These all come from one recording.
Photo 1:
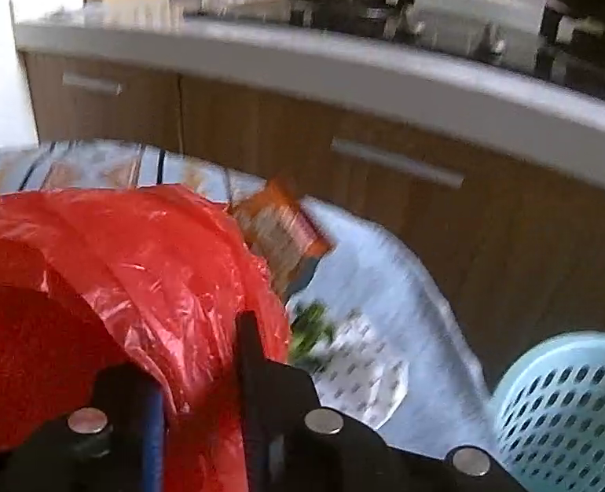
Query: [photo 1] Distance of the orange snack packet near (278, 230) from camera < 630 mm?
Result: Yes
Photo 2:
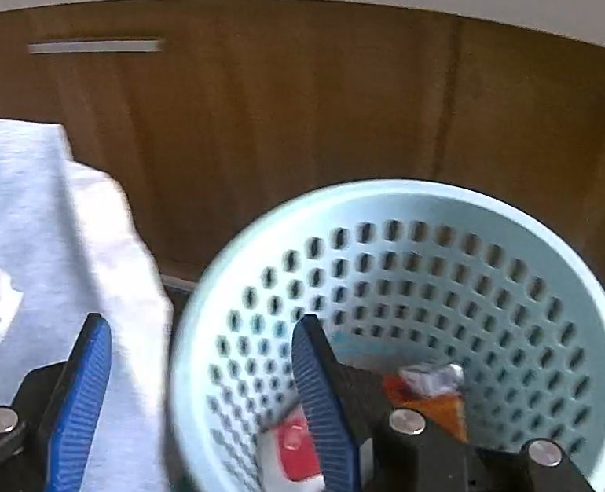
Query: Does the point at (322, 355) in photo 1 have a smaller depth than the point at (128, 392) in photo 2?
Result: No
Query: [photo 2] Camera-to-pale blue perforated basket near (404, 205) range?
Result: Approx. 345 mm
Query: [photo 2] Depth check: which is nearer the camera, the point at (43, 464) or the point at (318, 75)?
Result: The point at (43, 464)
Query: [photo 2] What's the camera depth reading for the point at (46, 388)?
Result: Approx. 83 mm
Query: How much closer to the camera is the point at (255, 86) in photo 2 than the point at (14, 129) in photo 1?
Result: 394 mm
